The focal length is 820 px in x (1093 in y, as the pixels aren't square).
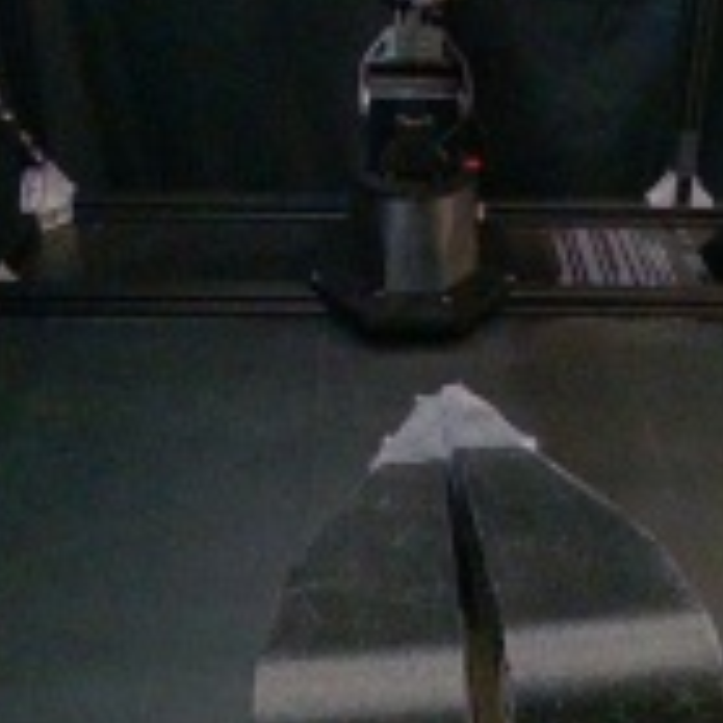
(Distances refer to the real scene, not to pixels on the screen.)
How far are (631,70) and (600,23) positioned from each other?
58 mm

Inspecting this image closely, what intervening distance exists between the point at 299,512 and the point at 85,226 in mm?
466

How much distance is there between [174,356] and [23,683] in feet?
0.955

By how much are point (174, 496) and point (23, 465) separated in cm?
12.5

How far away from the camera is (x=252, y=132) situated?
3.155ft

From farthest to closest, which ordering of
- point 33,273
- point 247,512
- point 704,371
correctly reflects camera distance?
point 33,273
point 704,371
point 247,512

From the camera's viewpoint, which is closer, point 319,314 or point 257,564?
point 257,564

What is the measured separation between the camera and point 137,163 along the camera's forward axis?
38.71 inches

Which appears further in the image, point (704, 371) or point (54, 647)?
point (704, 371)

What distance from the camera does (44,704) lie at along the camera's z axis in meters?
0.503

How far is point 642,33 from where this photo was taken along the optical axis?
89.9 cm

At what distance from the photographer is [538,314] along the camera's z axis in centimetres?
81.2

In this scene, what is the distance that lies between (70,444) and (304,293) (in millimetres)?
252

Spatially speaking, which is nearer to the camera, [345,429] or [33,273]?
[345,429]

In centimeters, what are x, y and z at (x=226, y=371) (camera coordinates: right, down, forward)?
(-12.0, 0.6, 74.2)

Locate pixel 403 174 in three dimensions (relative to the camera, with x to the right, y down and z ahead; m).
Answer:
(0.040, -0.134, 0.771)

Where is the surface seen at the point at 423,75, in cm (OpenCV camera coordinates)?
(5.8, -19.7, 73.6)

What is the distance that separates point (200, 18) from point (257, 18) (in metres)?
0.064

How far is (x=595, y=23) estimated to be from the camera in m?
0.897

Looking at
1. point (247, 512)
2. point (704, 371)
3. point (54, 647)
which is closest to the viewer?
point (54, 647)

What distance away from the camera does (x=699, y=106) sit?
0.914 meters

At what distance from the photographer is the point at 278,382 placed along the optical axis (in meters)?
0.731

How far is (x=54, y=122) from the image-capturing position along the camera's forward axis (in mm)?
946
